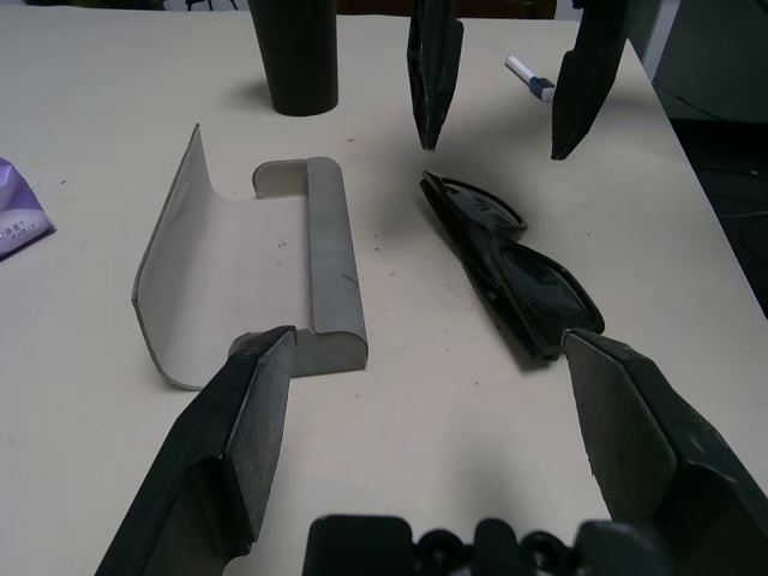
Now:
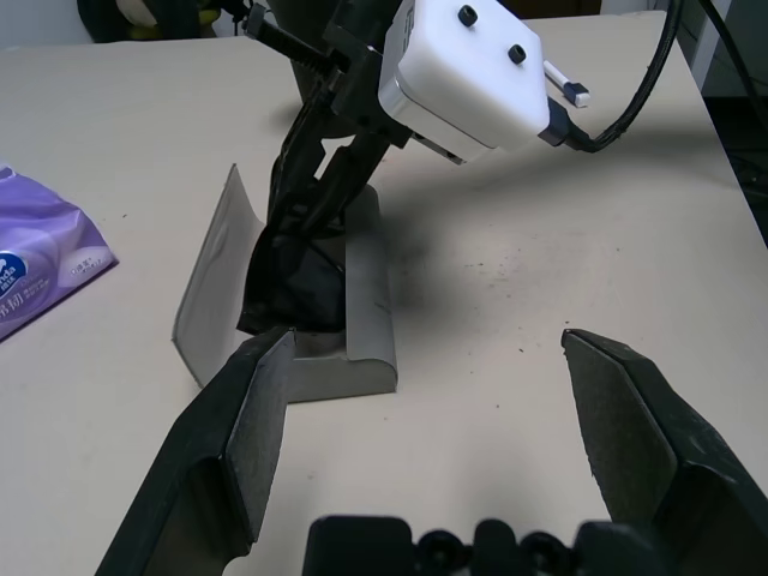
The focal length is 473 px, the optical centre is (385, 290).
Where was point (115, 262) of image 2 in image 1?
[52, 229]
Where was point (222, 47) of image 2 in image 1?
[176, 20]
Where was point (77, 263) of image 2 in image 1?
[6, 226]
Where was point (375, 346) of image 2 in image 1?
[343, 318]
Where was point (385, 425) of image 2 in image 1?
[355, 401]
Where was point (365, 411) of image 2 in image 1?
[333, 387]
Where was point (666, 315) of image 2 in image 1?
[634, 295]
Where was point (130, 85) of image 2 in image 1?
[71, 50]
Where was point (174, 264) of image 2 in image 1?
[120, 234]
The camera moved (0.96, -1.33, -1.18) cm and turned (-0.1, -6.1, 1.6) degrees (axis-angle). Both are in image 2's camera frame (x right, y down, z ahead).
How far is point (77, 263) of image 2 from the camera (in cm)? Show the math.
Same point in image 1: (6, 226)
Lens distortion: small
With the camera's turn undone = (6, 226) rotated by (0.1, 6.1, -1.6) degrees = (81, 239)
Parallax in y = 239 − 263 = -24 px
Pixels from centre = 239 − 290 = -51 px
Depth = (focal length × move down − pixels from centre × move ahead) / parallax = (473 × (-1.33) − (-51) × (-1.18)) / (-24) = (-629.09 − 60.18) / (-24) = -689.27 / (-24) = 28.7 cm
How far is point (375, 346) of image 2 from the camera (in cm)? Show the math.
Same point in image 1: (343, 318)
Lens distortion: small
With the camera's turn undone = (343, 318) rotated by (0.1, 6.1, -1.6) degrees = (394, 318)
Parallax in y = 318 − 346 = -28 px
Pixels from centre = 318 − 290 = 28 px
Depth = (focal length × move down − pixels from centre × move ahead) / parallax = (473 × (-1.33) − 28 × (-1.18)) / (-28) = (-629.09 − (-33.04)) / (-28) = -596.05 / (-28) = 21.3 cm
